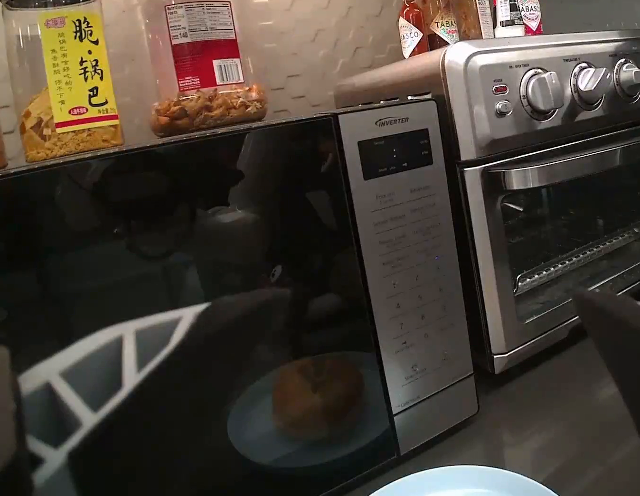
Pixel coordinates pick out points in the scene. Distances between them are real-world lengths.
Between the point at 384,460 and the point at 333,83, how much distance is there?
1.774ft

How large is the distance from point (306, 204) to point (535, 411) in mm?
296

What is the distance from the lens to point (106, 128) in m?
0.46

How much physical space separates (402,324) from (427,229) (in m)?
0.08

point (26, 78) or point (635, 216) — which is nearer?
point (26, 78)

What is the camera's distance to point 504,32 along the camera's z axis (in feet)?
1.73

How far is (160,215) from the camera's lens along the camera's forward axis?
297 mm

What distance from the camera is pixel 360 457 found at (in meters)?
0.39

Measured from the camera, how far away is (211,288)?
12.52 inches

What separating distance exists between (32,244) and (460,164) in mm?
319

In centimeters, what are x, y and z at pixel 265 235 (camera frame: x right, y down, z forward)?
(-3.8, -0.8, 32.3)

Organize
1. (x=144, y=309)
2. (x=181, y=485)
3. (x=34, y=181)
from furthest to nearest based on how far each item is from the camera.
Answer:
1. (x=181, y=485)
2. (x=144, y=309)
3. (x=34, y=181)

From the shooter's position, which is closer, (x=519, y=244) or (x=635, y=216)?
(x=519, y=244)

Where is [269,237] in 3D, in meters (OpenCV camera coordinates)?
(-0.035, -0.007, 0.324)

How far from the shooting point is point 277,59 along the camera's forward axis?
68.0 centimetres

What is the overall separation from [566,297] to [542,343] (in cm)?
5.8

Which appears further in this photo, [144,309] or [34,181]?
[144,309]

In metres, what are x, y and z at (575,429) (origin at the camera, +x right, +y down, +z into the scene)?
(0.218, 0.167, 0.381)

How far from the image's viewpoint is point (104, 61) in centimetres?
45.0

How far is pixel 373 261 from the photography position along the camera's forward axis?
1.163 ft

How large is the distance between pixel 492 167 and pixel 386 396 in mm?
213

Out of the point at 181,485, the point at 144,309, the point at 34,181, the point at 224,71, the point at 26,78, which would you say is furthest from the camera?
the point at 224,71

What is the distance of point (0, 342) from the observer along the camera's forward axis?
280mm
